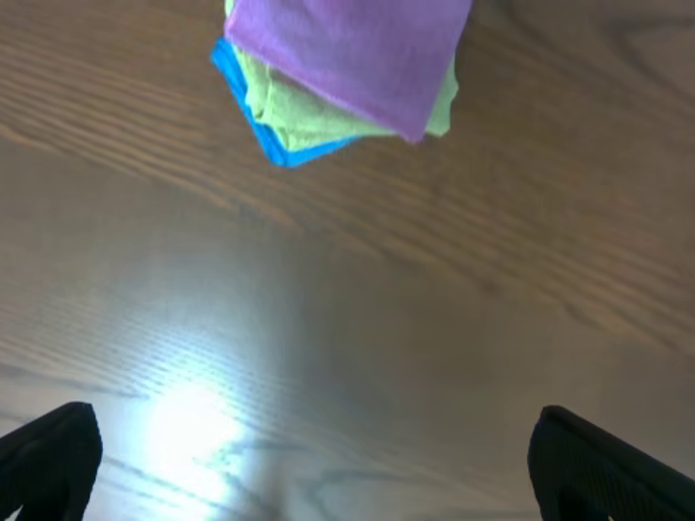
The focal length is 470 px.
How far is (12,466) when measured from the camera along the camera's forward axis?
6.6 centimetres

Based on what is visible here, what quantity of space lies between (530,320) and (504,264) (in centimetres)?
5.6

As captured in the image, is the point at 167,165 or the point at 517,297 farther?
the point at 517,297

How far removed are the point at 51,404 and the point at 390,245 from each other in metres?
0.33

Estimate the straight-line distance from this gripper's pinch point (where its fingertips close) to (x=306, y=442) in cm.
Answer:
34.8

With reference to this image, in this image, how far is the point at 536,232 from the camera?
0.42 metres

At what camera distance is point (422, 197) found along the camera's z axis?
41.3 cm

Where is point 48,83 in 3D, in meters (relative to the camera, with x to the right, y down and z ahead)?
(-0.255, -0.151, 0.379)

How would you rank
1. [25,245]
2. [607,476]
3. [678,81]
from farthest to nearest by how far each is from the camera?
[678,81]
[25,245]
[607,476]

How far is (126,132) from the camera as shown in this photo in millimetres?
387

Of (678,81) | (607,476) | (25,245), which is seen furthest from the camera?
(678,81)

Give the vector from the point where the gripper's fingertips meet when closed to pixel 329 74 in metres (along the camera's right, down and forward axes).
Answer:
(-0.003, -0.153, 0.205)

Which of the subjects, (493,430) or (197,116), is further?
(493,430)

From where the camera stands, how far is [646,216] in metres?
0.43

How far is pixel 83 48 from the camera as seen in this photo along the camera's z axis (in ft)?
1.25

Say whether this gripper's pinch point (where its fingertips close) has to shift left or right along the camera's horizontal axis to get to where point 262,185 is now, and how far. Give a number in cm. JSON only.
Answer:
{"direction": "left", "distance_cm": 6.5}

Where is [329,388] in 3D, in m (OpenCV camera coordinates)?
(-0.017, 0.114, 0.416)

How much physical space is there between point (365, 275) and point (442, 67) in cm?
17.7

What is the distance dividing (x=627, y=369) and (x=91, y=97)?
0.53 m

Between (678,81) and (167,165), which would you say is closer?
(167,165)

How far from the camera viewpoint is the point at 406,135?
0.33 meters

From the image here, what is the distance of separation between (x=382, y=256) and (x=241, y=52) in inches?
7.84

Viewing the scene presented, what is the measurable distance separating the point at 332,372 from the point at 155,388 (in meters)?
0.16

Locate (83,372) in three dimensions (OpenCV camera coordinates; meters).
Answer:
(-0.233, 0.099, 0.396)

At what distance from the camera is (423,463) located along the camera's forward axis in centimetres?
42.8

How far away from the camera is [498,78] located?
41.3 centimetres

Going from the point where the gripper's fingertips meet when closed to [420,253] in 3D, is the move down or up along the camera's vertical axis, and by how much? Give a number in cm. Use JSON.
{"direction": "up", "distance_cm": 4.0}
